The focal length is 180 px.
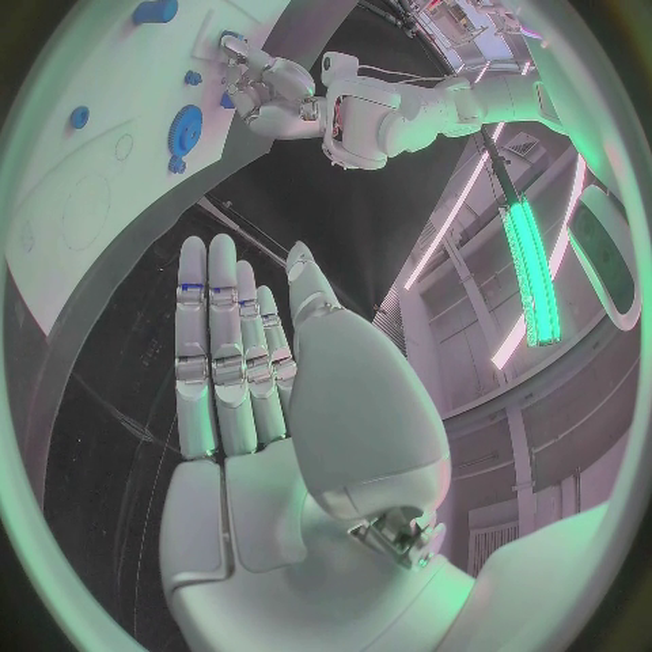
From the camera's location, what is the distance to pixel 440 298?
8.581ft

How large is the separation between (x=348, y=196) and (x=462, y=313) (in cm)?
241.6

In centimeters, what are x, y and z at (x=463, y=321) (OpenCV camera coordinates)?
(218.4, -5.4, 227.1)

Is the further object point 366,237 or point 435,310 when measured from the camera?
point 435,310

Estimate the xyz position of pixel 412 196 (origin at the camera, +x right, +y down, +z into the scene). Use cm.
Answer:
(66.4, -74.4, 109.2)

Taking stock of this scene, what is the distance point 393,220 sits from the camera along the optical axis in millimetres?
1165

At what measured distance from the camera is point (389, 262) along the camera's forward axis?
1.325 meters

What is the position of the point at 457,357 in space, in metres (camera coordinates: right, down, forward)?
(1.943, 0.366, 2.149)

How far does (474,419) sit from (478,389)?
0.635 metres

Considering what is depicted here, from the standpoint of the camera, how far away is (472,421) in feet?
4.270

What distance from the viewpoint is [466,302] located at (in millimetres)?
2258

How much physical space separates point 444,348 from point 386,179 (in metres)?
2.223

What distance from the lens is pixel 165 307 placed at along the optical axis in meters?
0.630

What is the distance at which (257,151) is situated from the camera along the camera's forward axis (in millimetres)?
505

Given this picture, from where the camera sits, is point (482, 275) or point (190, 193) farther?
point (482, 275)

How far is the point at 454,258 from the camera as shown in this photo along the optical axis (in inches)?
86.56

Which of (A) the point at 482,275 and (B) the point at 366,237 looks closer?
(B) the point at 366,237

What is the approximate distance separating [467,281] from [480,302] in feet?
1.018

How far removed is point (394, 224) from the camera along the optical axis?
1184 mm

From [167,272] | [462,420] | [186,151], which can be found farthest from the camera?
[462,420]

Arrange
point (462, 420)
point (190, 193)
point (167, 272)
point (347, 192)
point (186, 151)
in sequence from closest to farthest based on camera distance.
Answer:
point (186, 151) < point (190, 193) < point (167, 272) < point (347, 192) < point (462, 420)

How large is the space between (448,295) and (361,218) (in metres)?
2.277

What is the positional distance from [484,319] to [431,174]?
1542mm
